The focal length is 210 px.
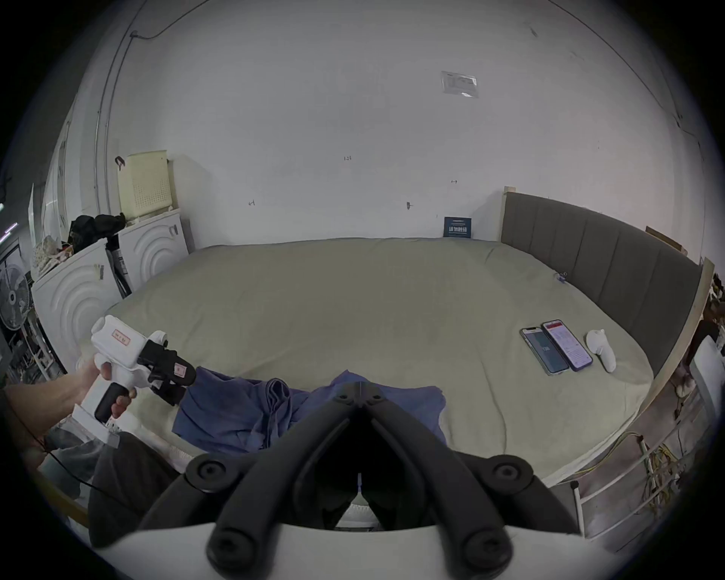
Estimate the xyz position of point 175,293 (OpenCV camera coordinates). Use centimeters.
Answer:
(-76.4, 1.3, 65.6)

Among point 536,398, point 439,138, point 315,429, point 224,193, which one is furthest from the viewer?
point 224,193

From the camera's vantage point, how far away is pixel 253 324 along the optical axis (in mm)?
489

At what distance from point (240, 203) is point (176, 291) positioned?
785 mm

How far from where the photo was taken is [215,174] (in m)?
1.099

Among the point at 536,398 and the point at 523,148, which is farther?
the point at 523,148

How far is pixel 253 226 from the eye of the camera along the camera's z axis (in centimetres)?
126.9

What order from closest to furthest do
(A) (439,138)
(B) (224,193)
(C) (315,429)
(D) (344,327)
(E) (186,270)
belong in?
(C) (315,429) → (D) (344,327) → (E) (186,270) → (A) (439,138) → (B) (224,193)

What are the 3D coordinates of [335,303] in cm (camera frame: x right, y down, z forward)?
(-7.2, 3.6, 56.9)

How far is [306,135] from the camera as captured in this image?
1.000 metres

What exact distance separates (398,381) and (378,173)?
1.108m

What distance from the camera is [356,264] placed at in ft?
2.682

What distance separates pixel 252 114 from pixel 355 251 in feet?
3.671

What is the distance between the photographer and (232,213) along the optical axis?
1.231 m

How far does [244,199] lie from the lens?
1186mm

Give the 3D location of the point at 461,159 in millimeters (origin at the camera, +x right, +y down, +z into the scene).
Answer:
(573, -756, 1011)

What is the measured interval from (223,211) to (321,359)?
1.390 meters

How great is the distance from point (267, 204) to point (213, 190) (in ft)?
1.516

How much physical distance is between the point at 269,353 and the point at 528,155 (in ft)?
5.519

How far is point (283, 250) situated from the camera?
1053 millimetres

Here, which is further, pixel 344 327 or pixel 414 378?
pixel 344 327

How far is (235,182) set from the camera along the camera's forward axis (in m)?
1.131

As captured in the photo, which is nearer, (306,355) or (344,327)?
(306,355)
